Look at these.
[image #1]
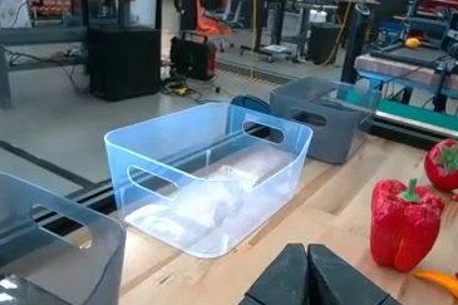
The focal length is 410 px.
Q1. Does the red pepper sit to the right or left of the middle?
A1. right

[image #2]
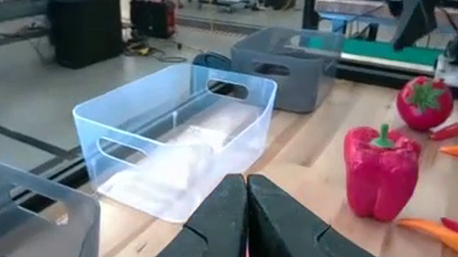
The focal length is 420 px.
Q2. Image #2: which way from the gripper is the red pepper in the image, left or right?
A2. right

